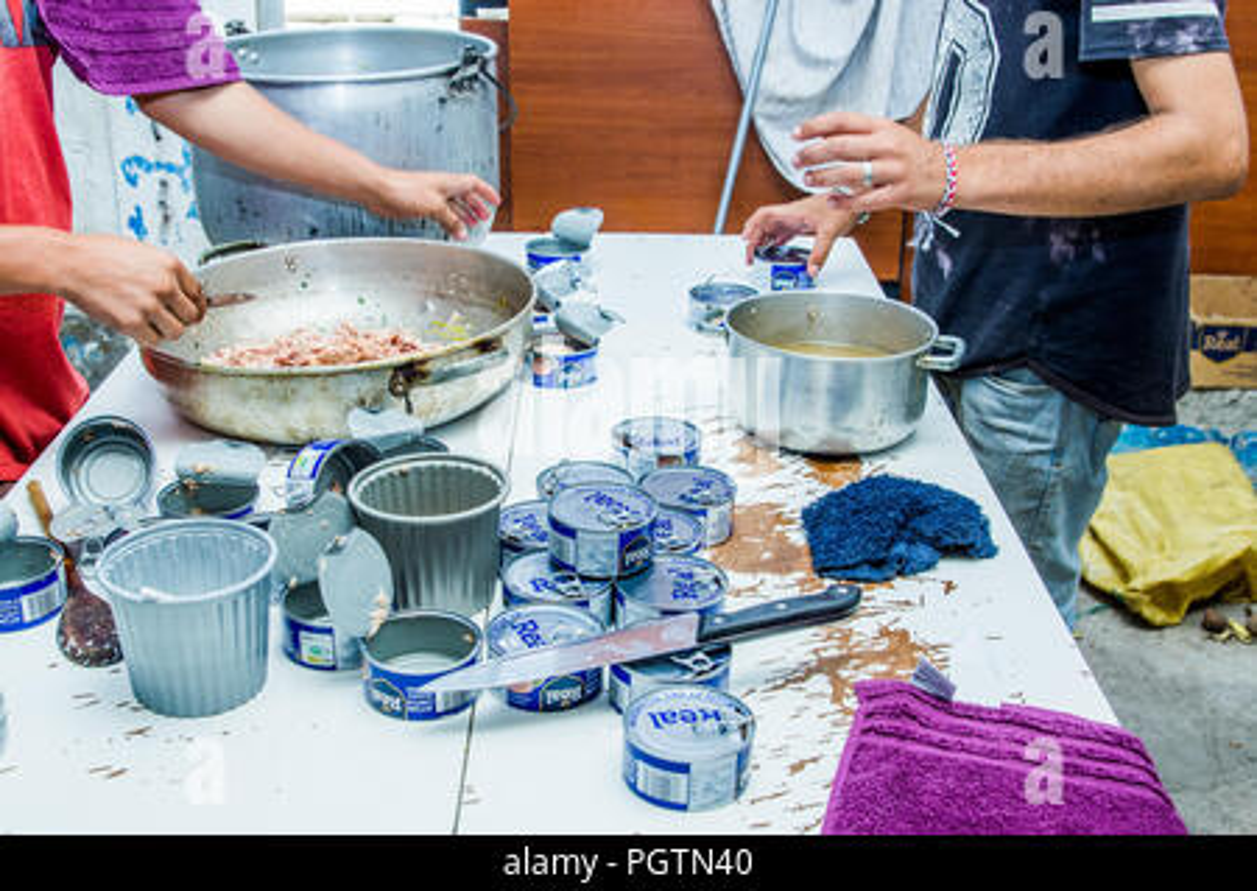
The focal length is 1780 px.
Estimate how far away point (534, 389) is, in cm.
182.8
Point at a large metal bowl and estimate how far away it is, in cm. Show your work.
Location: (367, 305)
Endpoints: (146, 367), (532, 305)
Size in pixels = sqrt((532 - 146)^2 + (367 - 305)^2) = 391 px
Physical size: about 39.8 cm
Distance from the camera = focal length * physical size / size in pixels = 1780 * 39.8 / 391 = 181.2 cm
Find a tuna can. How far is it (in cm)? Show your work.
Location: (688, 747)
Endpoints: (624, 747), (750, 749)
Size in pixels = sqrt((750 - 624)^2 + (749 - 747)^2) = 126 px
Physical size: about 8.5 cm
Distance from the camera = focal length * physical size / size in pixels = 1780 * 8.5 / 126 = 120.1 cm
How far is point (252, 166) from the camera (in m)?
1.90
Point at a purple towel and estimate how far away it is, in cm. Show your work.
Location: (990, 772)
Endpoints: (842, 758), (1163, 789)
Size in pixels = sqrt((1163 - 842)^2 + (789 - 758)^2) = 322 px
Physical size: about 22.5 cm
Distance from the camera = focal length * physical size / size in pixels = 1780 * 22.5 / 322 = 124.4 cm
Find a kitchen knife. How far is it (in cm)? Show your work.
Location: (652, 641)
Endpoints: (428, 685), (858, 596)
Size in pixels = sqrt((858 - 428)^2 + (685 - 596)^2) = 439 px
Physical size: about 31.8 cm
Distance from the camera = focal length * physical size / size in pixels = 1780 * 31.8 / 439 = 128.9 cm
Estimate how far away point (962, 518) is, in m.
1.49
